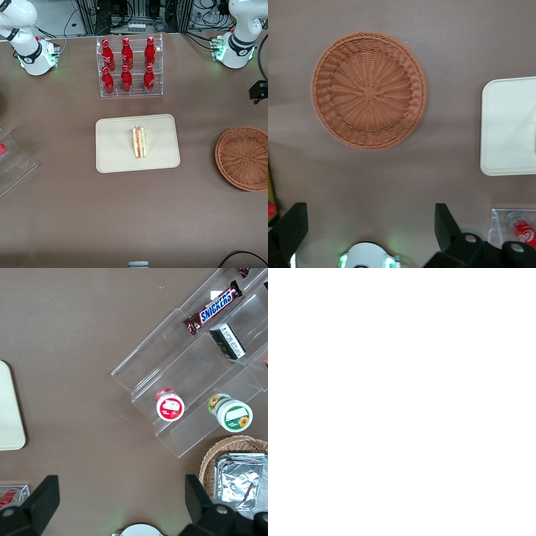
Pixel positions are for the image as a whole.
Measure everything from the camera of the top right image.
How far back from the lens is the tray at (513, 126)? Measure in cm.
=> Approximately 59.6 cm.
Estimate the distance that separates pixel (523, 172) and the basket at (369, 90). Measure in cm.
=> Close to 48.6 cm.
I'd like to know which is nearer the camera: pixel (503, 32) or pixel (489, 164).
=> It's pixel (503, 32).
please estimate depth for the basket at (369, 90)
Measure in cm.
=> Depth: 57.3 cm.
